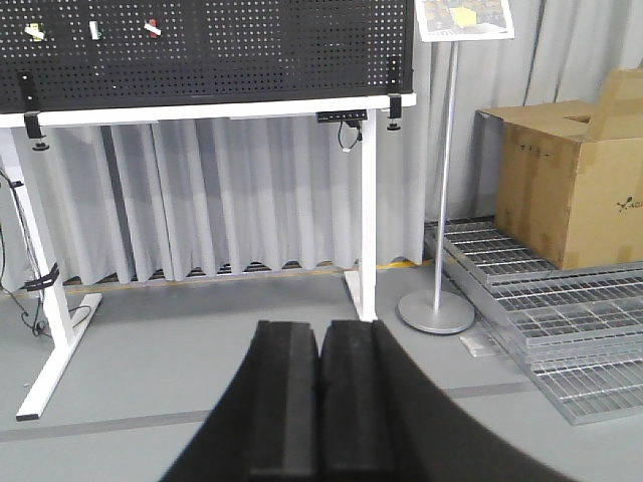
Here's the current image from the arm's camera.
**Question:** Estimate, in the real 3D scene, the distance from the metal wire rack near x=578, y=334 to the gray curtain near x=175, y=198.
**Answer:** Approx. 150.4 cm.

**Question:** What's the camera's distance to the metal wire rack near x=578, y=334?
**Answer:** Approx. 148.2 cm.

